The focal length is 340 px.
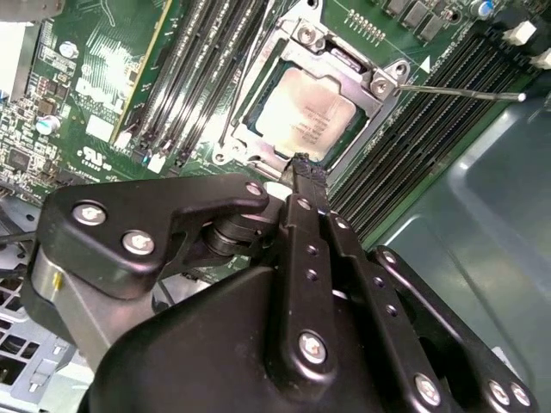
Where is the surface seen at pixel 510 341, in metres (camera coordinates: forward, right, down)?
(0.130, 0.091, 0.053)

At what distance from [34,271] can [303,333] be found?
6.0 centimetres

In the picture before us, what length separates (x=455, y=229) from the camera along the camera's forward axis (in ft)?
0.593

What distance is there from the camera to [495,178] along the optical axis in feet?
0.575

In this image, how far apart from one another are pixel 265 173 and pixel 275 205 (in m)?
0.082

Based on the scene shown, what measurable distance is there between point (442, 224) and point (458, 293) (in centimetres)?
4.3

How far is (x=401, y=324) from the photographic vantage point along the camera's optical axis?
8.0cm

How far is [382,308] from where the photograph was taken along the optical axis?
82mm

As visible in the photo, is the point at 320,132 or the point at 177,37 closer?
the point at 177,37

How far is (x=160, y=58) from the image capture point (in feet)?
0.524

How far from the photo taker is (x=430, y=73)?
0.579ft

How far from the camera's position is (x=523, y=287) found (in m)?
0.136

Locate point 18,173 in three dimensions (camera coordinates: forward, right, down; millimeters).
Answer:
(208, -158, -19)

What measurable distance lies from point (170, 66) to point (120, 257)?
0.446ft

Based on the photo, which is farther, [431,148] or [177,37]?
[431,148]

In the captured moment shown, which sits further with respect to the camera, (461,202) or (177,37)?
(461,202)

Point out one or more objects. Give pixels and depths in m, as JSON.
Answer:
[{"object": "thin locking lever", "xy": [460, 92], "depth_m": 0.134}, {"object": "cpu cover", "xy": [256, 90], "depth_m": 0.178}]

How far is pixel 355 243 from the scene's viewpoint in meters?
0.114
